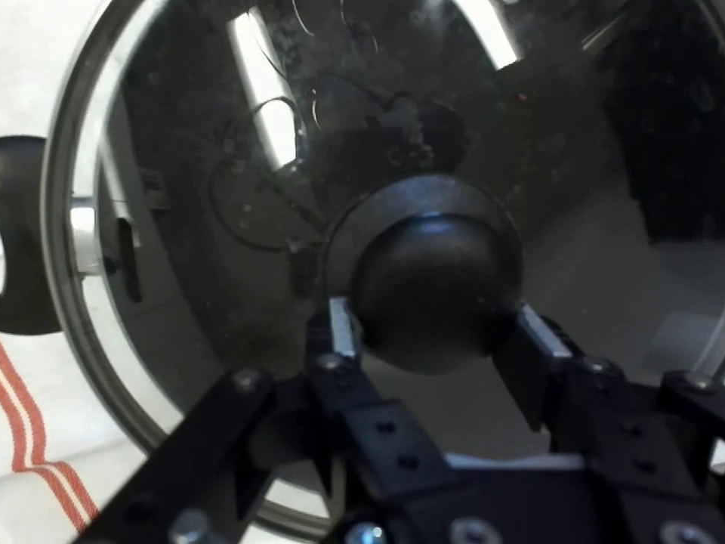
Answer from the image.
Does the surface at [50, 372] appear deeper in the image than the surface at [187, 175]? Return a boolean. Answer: True
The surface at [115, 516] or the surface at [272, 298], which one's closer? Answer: The surface at [115, 516].
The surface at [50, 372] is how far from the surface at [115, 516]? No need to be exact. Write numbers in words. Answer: Thirty-three centimetres.
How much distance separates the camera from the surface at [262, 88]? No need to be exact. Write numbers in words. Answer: Eighteen centimetres.
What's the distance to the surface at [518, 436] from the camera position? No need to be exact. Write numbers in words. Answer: Twenty-two centimetres.
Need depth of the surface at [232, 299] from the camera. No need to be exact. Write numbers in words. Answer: Twenty centimetres.
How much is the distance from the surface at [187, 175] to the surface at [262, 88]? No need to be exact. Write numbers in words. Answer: Four centimetres.
